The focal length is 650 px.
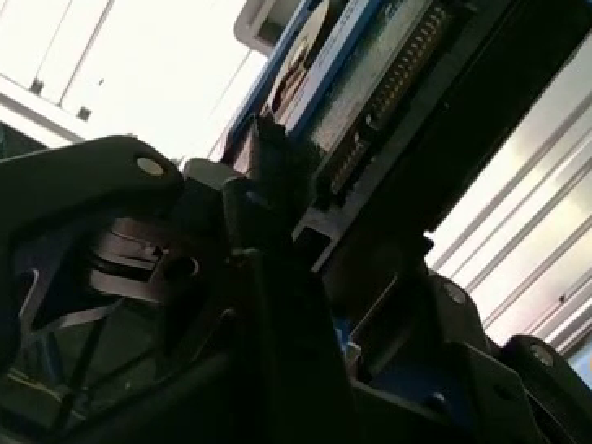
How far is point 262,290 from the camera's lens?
0.297 ft

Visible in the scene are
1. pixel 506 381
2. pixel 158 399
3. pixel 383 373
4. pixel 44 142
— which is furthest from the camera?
pixel 44 142

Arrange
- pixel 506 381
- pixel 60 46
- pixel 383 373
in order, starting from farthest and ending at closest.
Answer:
pixel 60 46, pixel 383 373, pixel 506 381

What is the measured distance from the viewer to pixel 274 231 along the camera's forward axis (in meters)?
0.11

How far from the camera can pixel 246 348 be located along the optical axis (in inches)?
3.31

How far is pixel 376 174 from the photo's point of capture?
122mm

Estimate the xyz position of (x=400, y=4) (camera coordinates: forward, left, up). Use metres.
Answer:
(0.133, -0.021, 0.045)

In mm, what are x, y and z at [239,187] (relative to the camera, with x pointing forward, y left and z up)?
(119, 10, 6)

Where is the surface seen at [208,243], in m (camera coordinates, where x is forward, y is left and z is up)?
(0.113, 0.015, -0.004)

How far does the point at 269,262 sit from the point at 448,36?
0.167 ft

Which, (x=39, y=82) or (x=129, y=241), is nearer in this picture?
(x=129, y=241)

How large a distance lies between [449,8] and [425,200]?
0.113ft

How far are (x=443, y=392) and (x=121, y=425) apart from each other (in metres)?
0.06

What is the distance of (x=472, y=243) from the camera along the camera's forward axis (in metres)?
0.56

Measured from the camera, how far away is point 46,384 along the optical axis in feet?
5.23

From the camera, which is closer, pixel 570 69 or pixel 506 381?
pixel 506 381

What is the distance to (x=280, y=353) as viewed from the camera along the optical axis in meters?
0.08

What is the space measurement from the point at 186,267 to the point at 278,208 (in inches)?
0.82

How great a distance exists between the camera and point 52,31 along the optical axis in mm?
471

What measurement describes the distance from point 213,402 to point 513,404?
46mm

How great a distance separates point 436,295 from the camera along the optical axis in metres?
0.12

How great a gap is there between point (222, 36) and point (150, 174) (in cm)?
38.8

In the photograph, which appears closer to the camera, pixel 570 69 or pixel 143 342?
pixel 570 69
